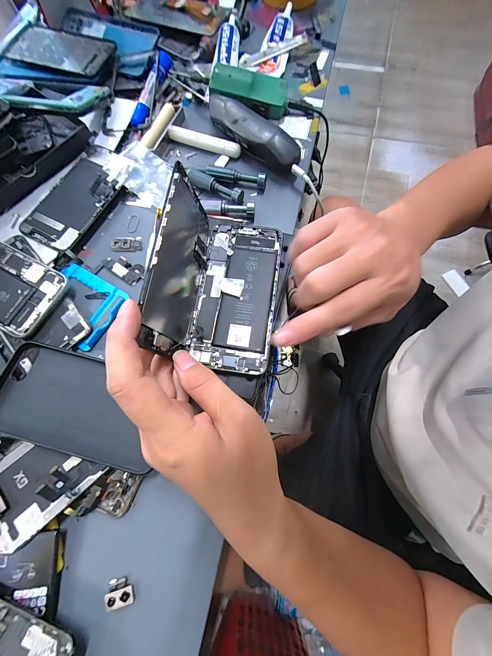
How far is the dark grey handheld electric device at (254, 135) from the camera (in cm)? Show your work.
Edges: (210, 95), (298, 164)
Actual span across the line of sight ≈ 13.8 cm
Span in the image = √((298 - 210)² + (164 - 95)²) = 112 px
Focal length ≈ 250 px
Depth = focal length × actual span / span in the image = 250 × 13.8 / 112 = 30.8 cm
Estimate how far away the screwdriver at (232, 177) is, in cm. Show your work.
Edges: (197, 170), (266, 178)
Actual span across the line of sight ≈ 8.3 cm
Span in the image = √((266 - 197)² + (178 - 170)²) = 69 px
Depth = focal length × actual span / span in the image = 250 × 8.3 / 69 = 30.1 cm
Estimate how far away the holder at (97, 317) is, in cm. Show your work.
Edges: (117, 288), (78, 348)
Actual span across the line of sight ≈ 7.6 cm
Span in the image = √((117 - 78)² + (348 - 288)²) = 72 px
Depth = focal length × actual span / span in the image = 250 × 7.6 / 72 = 26.4 cm
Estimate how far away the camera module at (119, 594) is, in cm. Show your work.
Edges: (119, 577), (119, 609)
Actual span across the line of sight ≈ 2.4 cm
Span in the image = 609 - 577 = 32 px
Depth = focal length × actual span / span in the image = 250 × 2.4 / 32 = 18.8 cm
